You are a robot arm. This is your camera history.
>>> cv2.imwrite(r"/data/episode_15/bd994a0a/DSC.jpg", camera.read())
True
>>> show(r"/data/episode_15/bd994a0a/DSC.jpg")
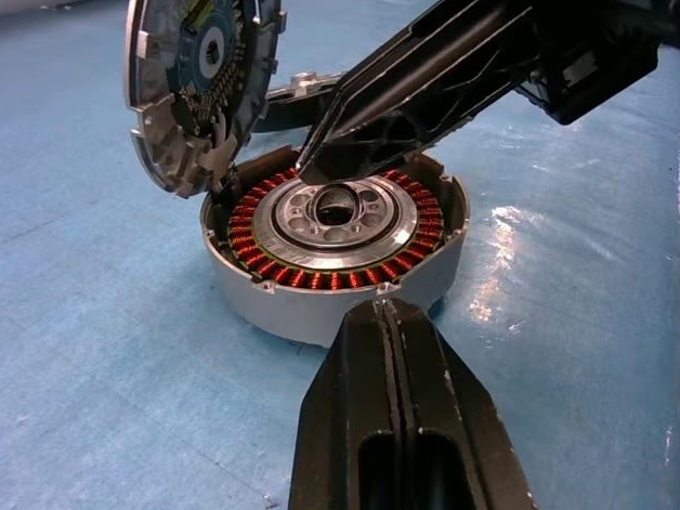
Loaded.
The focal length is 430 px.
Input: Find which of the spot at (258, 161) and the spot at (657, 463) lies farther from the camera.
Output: the spot at (258, 161)
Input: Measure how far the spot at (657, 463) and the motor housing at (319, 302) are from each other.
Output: around 10.9 centimetres
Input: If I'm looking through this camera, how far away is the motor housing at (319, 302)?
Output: around 12.5 centimetres
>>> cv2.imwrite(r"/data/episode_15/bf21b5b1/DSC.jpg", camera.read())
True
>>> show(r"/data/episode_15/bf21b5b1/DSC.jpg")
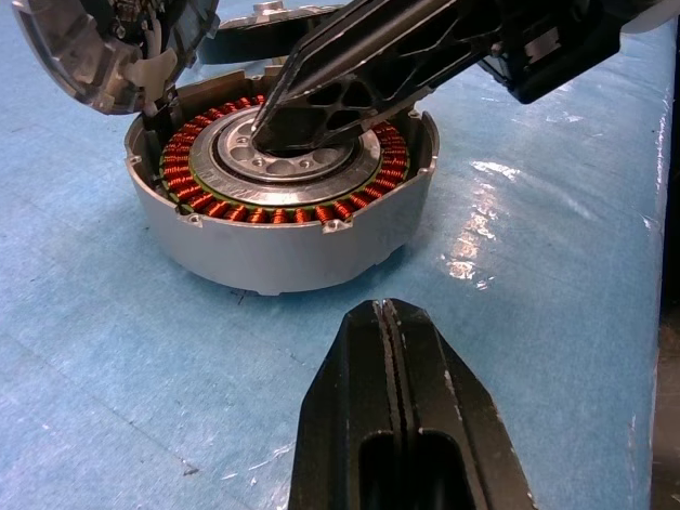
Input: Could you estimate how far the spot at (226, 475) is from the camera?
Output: around 10.0 centimetres
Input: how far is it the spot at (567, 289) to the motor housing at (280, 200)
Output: around 10.1 centimetres
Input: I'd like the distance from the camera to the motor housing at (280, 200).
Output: around 12.0 centimetres
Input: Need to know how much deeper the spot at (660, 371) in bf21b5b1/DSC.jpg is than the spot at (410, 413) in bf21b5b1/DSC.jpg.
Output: around 6.2 centimetres
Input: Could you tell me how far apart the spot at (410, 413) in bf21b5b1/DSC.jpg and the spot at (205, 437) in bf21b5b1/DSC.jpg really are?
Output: around 6.5 centimetres
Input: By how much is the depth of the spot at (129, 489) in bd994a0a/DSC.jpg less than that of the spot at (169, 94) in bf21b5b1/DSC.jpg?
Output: 2.7 centimetres
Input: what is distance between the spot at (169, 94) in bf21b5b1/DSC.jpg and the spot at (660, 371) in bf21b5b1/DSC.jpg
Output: around 17.9 centimetres
